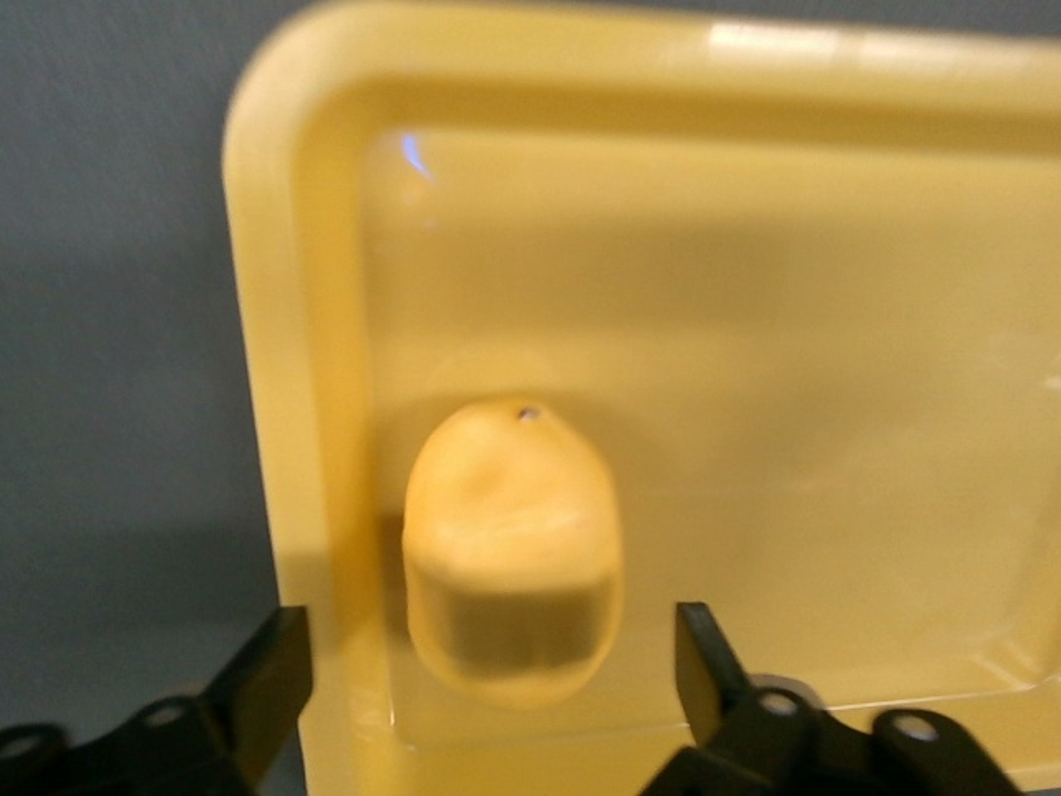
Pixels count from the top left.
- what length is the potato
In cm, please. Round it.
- 9 centimeters
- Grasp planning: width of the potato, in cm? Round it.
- 6 centimeters
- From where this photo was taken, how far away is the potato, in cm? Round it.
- 16 centimeters
